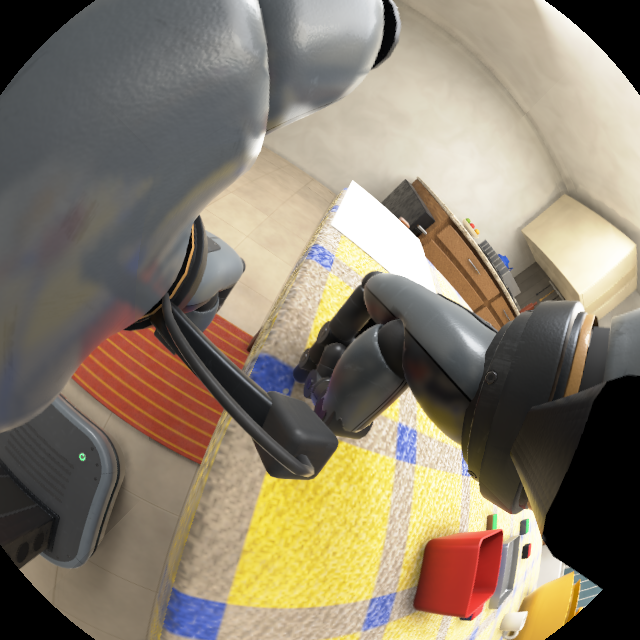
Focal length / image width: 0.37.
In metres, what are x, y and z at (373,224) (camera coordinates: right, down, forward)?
(0.120, -0.214, 0.490)

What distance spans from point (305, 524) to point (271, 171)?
2.663m

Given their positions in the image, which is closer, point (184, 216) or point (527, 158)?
point (184, 216)

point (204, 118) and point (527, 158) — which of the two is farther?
point (527, 158)

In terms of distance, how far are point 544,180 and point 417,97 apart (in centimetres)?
202.3

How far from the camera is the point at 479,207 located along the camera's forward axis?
2372 millimetres

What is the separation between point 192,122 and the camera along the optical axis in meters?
0.016

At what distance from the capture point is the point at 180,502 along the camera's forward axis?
0.524m

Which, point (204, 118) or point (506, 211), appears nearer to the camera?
point (204, 118)

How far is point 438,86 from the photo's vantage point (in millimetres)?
1461

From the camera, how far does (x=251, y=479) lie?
121mm

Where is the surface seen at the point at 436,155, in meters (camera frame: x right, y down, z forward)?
(1.398, -1.973, 2.101)

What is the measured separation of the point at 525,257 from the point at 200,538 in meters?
4.241

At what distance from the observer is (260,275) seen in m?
1.281

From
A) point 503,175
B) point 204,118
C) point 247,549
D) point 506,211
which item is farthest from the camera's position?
point 506,211

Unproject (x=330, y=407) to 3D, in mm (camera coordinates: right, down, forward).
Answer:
(5, 39, 100)

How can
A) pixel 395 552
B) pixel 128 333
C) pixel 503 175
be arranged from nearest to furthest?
pixel 395 552, pixel 128 333, pixel 503 175

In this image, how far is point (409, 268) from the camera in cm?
47.7

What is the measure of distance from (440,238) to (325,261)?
1.436 meters

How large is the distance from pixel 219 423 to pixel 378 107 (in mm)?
3124

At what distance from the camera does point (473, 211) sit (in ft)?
8.004

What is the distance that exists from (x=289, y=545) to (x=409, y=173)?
3.187 m

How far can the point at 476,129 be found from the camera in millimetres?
1687
